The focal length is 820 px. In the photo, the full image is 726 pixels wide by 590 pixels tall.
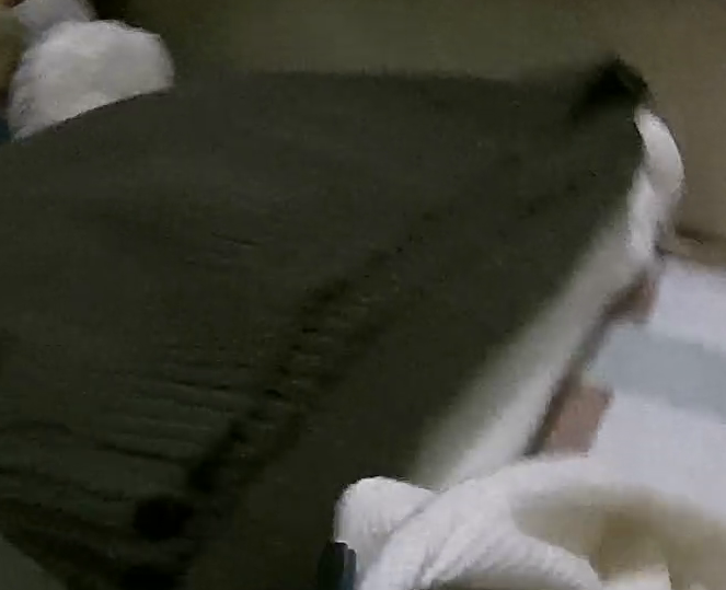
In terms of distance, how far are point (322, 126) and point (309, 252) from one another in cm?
10.2

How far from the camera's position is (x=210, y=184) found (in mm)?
301

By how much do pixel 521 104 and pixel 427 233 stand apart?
0.398 ft

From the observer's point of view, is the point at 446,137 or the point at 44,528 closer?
the point at 44,528

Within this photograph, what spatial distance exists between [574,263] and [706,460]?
10.8 cm

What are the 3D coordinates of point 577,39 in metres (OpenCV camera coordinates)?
(0.149, -0.181, 0.543)

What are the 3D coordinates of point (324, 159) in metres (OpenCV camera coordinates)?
(-0.015, -0.054, 0.322)

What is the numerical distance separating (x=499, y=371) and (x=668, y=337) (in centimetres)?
18.8

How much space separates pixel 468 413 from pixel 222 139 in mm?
160

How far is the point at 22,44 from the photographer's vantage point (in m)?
0.590

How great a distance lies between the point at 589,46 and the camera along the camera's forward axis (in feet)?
1.772

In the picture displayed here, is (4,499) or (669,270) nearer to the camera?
(4,499)

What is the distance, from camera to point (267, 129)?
13.54 inches

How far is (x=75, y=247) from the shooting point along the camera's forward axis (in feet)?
0.928

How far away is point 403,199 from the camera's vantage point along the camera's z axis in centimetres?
29.6

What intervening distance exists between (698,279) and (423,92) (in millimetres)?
221

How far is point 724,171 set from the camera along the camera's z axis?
52.3 cm

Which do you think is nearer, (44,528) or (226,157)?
(44,528)

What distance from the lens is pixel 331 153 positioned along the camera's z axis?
1.072 feet

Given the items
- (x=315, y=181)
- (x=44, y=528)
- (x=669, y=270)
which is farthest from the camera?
(x=669, y=270)

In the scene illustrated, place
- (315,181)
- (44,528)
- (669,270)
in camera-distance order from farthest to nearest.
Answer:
(669,270), (315,181), (44,528)

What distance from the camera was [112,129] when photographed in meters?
0.359

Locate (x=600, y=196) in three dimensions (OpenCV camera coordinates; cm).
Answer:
(10.9, -4.7, 36.5)
